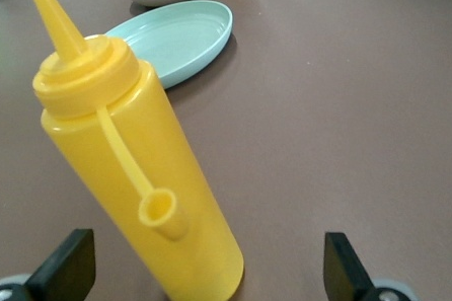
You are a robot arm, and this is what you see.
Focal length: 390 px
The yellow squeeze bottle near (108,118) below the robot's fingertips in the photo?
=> no
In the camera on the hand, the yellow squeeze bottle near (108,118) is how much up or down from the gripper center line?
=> up 55 mm
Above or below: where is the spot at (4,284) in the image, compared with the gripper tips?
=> below
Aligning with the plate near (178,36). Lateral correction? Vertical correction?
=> left 60 mm, up 96 mm
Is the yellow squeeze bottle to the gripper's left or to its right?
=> left
